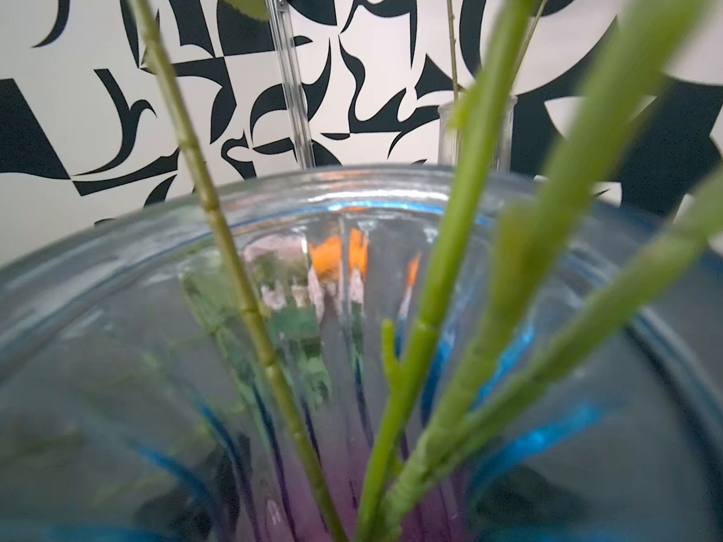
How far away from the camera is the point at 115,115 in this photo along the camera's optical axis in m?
0.533

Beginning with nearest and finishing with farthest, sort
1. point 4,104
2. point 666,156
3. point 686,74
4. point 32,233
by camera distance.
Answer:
1. point 686,74
2. point 666,156
3. point 4,104
4. point 32,233

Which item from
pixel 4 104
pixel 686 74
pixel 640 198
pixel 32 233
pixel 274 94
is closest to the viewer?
pixel 686 74

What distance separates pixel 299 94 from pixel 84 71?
0.395 meters

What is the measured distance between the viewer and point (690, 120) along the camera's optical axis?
35.0 centimetres

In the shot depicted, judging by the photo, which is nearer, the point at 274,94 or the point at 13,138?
the point at 13,138

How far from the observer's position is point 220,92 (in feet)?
2.097

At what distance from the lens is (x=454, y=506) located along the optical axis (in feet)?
0.384

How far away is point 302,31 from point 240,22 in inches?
4.88

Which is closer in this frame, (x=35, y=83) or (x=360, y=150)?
(x=35, y=83)

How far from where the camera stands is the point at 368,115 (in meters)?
0.640

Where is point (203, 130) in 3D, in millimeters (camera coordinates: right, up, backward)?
(-331, 275, -637)

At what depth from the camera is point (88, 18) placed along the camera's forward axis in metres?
0.474

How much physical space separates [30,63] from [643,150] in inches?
33.89

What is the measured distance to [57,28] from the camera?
45.7cm

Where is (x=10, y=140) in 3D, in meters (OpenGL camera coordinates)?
(-0.532, 0.185, -0.457)

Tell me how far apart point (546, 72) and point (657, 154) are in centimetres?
16.7

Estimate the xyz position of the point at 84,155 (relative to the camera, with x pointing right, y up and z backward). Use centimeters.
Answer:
(-47.4, 18.5, -51.9)

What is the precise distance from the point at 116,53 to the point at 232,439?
0.648 m

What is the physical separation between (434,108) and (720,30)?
330 mm

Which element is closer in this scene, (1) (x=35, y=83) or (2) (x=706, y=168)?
(2) (x=706, y=168)

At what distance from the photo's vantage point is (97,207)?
1.795 ft

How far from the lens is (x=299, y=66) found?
70.4 centimetres
